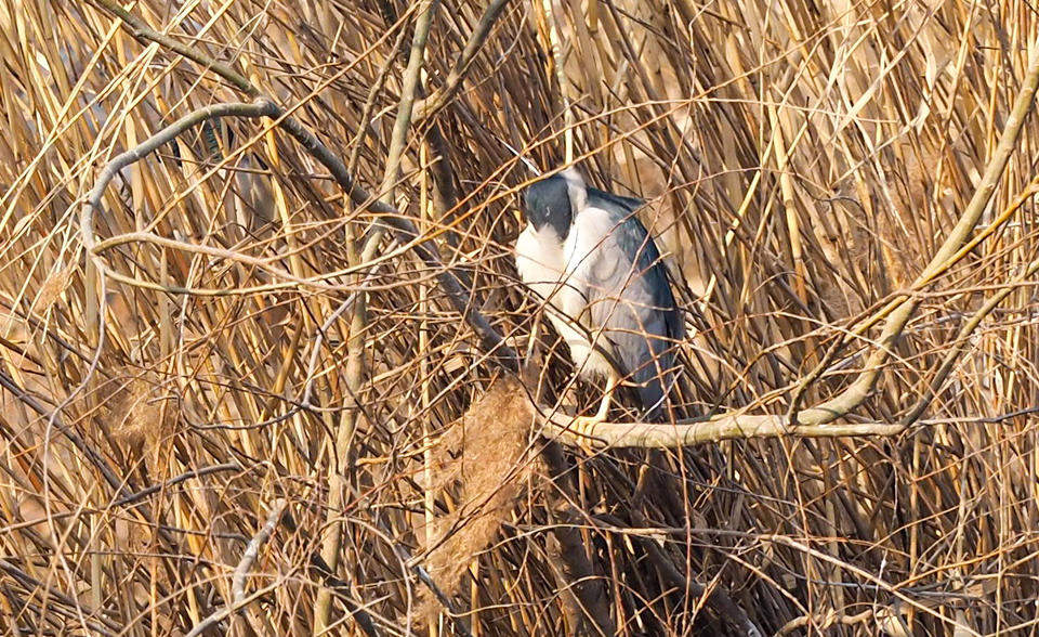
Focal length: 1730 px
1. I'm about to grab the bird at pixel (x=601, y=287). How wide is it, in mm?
204
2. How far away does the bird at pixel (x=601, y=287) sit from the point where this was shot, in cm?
290.7
